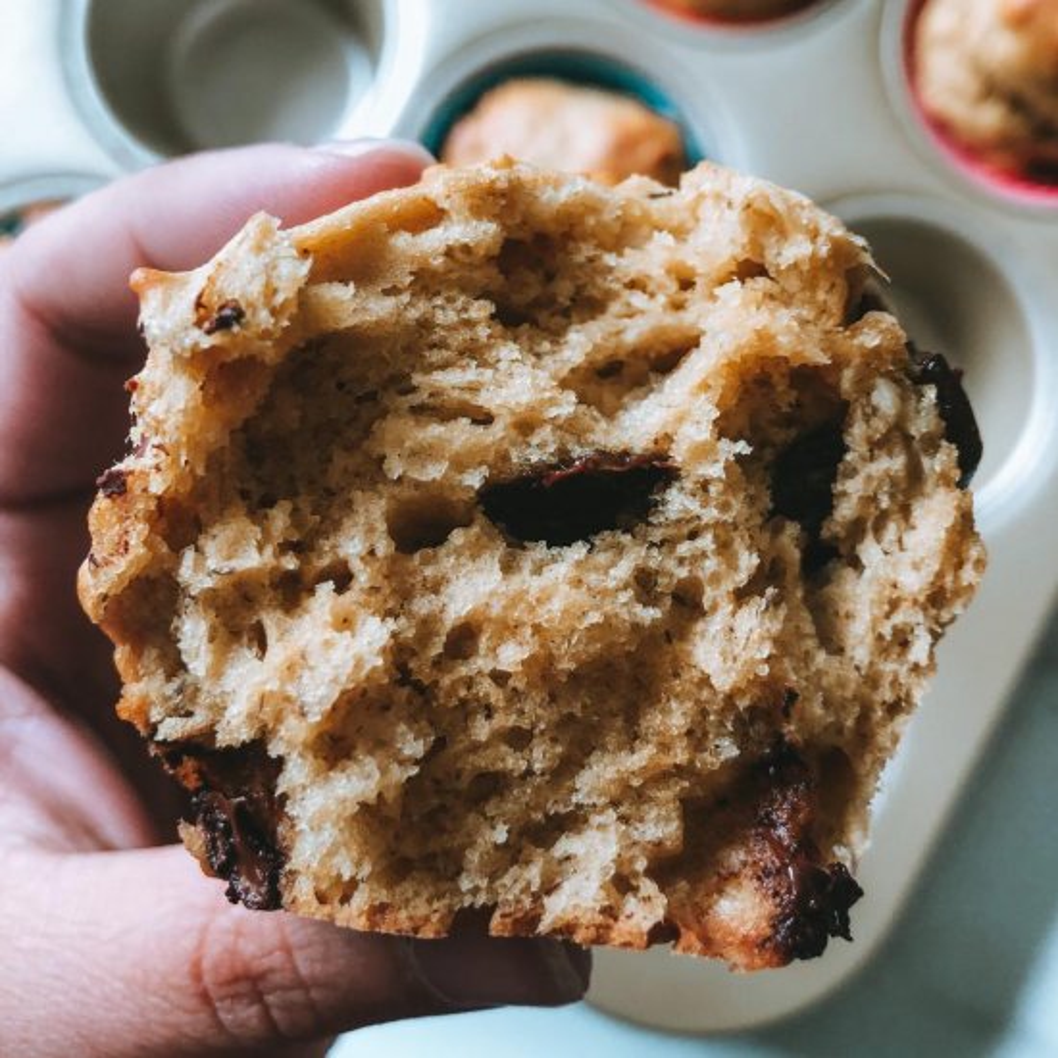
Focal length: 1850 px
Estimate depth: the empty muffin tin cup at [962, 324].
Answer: 401 mm
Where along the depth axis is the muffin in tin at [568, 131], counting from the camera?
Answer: 394 mm
